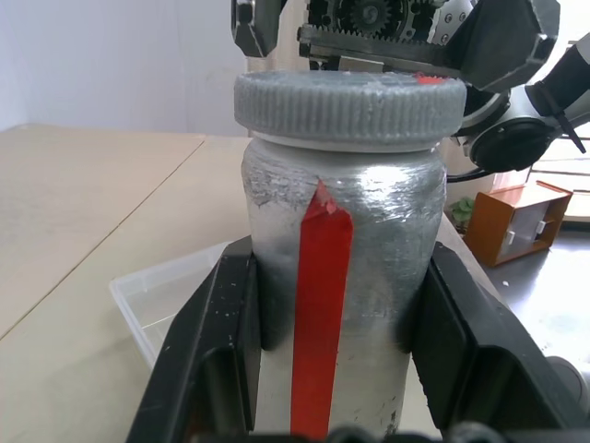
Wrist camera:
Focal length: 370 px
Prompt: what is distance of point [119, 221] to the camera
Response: Approximately 374 millimetres

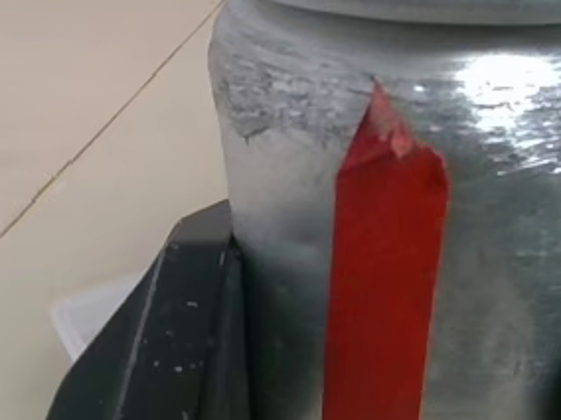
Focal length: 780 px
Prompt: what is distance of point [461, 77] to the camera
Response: Approximately 60 millimetres

